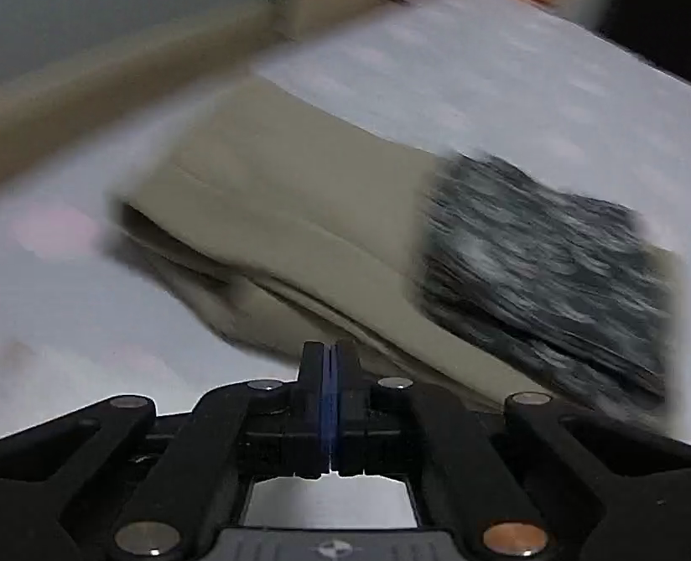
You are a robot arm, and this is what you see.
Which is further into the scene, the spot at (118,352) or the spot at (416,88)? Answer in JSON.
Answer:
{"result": "spot at (416,88)"}
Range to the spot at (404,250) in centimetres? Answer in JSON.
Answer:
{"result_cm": 46.4}
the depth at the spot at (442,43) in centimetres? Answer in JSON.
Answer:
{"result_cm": 99.3}
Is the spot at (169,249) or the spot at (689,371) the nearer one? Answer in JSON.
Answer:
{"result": "spot at (169,249)"}
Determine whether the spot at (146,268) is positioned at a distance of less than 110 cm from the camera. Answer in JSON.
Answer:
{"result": true}
